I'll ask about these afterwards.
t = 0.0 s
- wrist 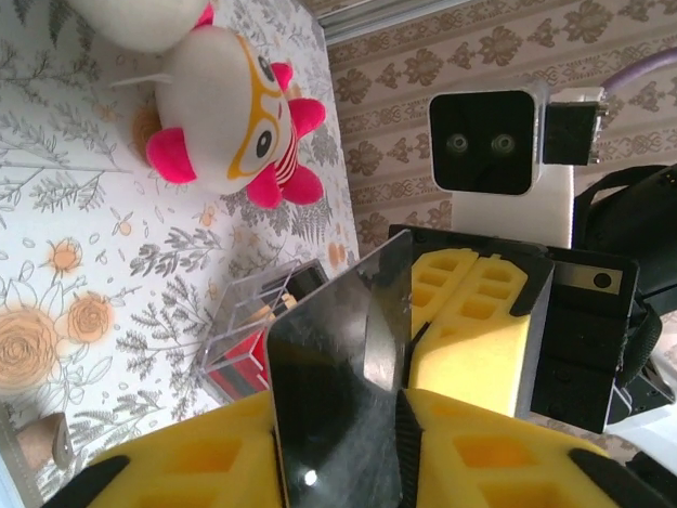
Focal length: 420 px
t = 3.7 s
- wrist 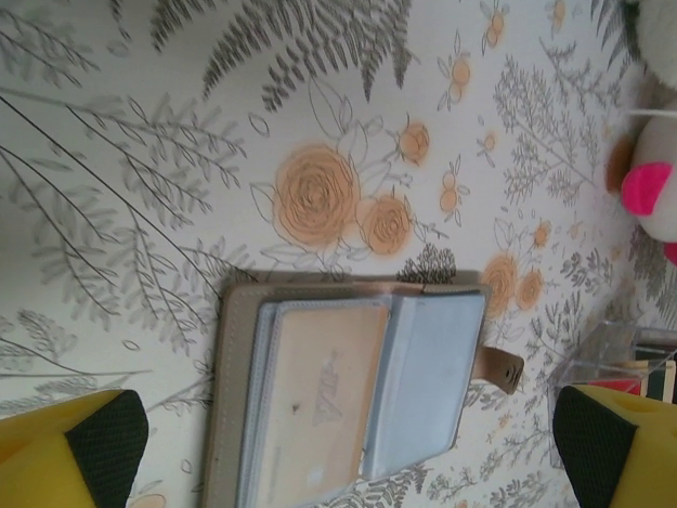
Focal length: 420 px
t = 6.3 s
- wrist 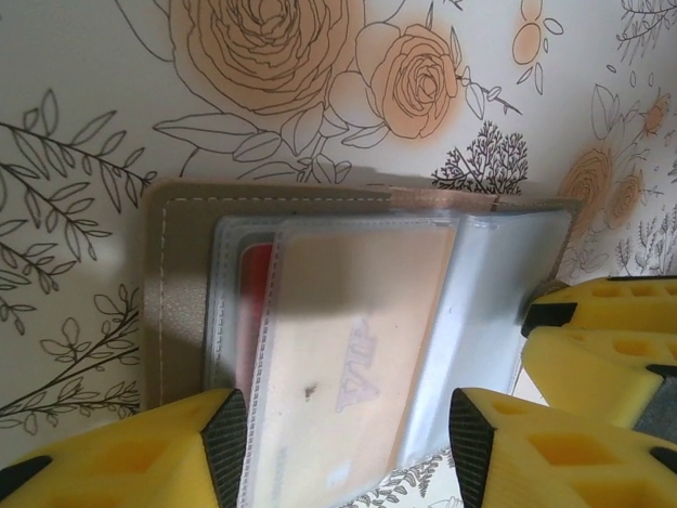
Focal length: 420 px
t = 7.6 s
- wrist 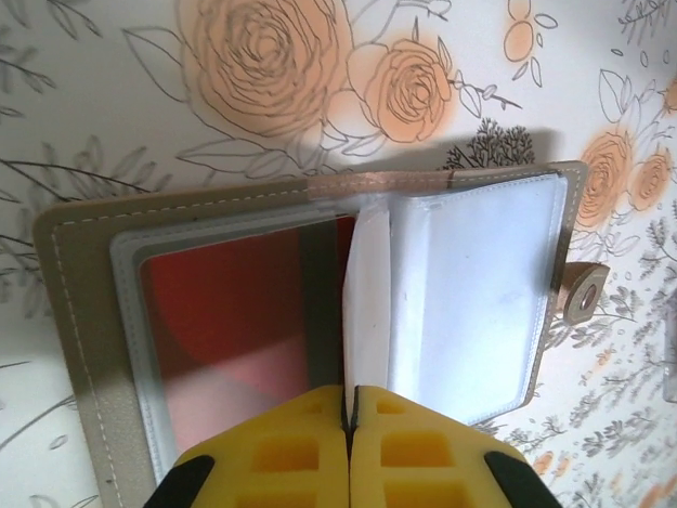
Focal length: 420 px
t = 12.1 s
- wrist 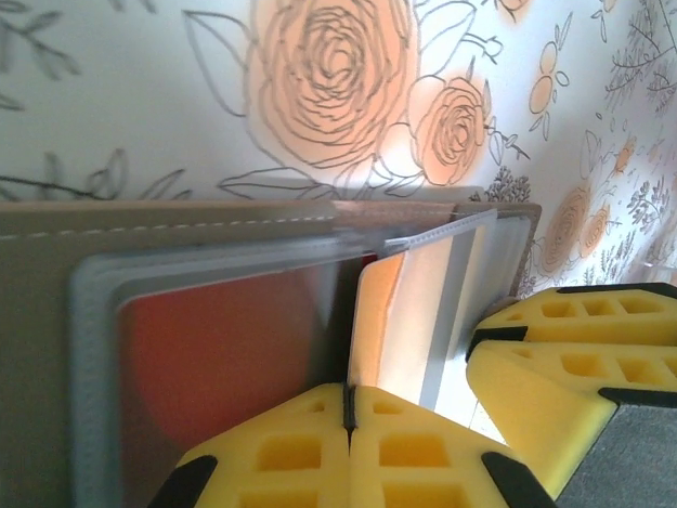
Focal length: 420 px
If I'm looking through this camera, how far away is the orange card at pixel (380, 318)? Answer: Roughly 10.5 cm.
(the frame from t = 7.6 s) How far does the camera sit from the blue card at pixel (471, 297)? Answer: Roughly 13.5 cm.
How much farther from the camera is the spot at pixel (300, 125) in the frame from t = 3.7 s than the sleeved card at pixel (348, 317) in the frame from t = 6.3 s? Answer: 4.9 cm.
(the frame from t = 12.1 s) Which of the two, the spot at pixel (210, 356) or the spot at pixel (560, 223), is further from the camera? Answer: The spot at pixel (560, 223).
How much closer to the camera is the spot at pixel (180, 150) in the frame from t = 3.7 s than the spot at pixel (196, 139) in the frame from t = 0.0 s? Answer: 15.8 cm.
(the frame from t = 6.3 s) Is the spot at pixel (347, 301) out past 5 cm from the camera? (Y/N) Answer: Y.
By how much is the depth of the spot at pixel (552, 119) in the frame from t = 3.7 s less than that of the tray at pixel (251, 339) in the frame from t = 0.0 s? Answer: 6.9 cm.
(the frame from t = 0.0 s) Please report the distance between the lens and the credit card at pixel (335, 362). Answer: Roughly 8.1 cm.
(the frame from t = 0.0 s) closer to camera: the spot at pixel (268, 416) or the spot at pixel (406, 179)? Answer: The spot at pixel (268, 416).
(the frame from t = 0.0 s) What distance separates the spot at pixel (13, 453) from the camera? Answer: Roughly 19.8 cm.
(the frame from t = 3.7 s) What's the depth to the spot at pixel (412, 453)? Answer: Roughly 22.3 cm.
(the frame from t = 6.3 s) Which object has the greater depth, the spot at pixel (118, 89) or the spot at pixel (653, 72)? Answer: The spot at pixel (653, 72).
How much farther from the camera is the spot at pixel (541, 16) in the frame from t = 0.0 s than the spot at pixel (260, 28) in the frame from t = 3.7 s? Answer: 55.4 cm.
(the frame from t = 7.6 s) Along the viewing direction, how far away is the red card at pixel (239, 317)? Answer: Roughly 9.9 cm.
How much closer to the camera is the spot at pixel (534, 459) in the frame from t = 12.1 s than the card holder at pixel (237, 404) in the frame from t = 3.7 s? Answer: 4.1 cm.
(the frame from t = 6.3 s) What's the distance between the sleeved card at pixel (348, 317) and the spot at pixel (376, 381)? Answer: Roughly 2.7 cm.
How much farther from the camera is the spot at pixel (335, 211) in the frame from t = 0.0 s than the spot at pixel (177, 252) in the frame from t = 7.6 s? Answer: 59.2 cm.
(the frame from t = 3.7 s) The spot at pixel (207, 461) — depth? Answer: Roughly 15.5 cm.
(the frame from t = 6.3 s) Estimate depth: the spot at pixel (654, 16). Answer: Roughly 15.3 cm.
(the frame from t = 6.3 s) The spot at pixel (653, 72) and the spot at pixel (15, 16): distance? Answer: Roughly 20.8 cm.
